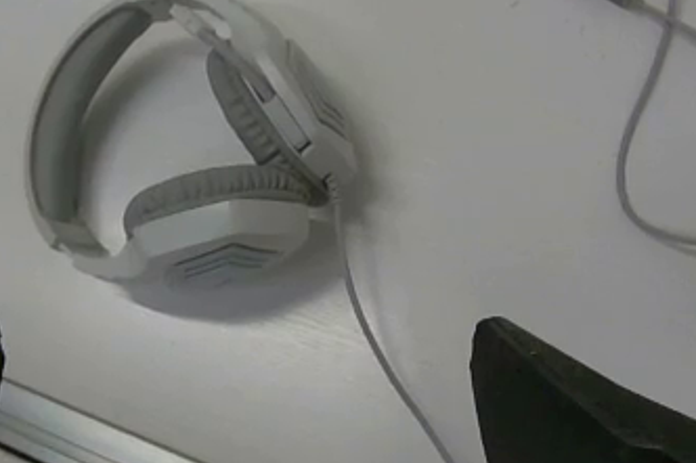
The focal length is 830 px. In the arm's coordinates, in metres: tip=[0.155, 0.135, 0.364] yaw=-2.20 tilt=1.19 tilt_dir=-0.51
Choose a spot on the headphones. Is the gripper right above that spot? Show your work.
Headphones: pixel (210, 225)
Spot straight below the gripper: (432, 436)
Gap right in the image ≈ -0.101 m
Gap up in the image ≈ 0.106 m
Image right, in the arm's axes = (cos(yaw), sin(yaw)) = (cos(-2.20), sin(-2.20)) = (-0.589, -0.808)
Image up, in the arm's axes = (-sin(yaw), cos(yaw)) = (0.808, -0.589)
Move = gap right × image right + gap up × image up = -0.101 × (-0.589, -0.808) + 0.106 × (0.808, -0.589) = (0.145, 0.019) m
New position = tip + move = (0.155, 0.135) + (0.145, 0.019) = (0.300, 0.154) m
Length of the move = √(0.145² + 0.019²) = 0.146 m
Lined up (within 0.02 m)? 0.146 ≥ 0.02, so no
